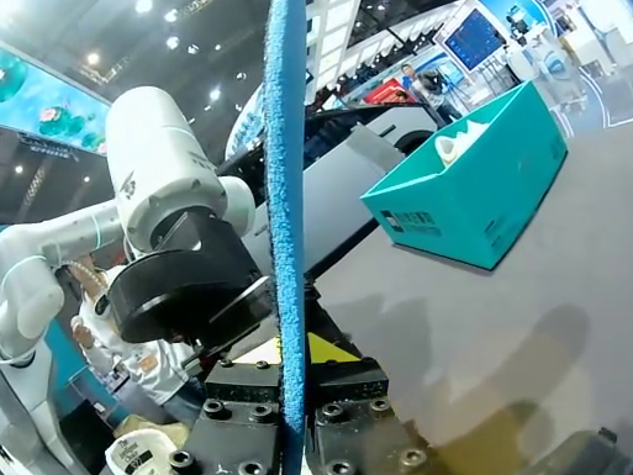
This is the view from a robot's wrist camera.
Q1. Figure out the depth difference between pixel [117, 412] and the closer pixel [339, 388]
A1. 46.4 in

Q2. Can you tell how far pixel [309, 318] is from the camera?
A2. 6.0 in

Q3. Pixel [489, 342] or pixel [405, 37]: which one is nearer the camera?
A3. pixel [489, 342]

Q4. Estimate the real-world distance between pixel [405, 37] and pixel [339, 388].
A4. 321.9 in

Q5. What's the distance from my viewpoint to pixel [124, 69]?
A5. 125.2 in

Q6. Is the separation between pixel [182, 369] and the camera under 17 in? Yes or no?
A6. no

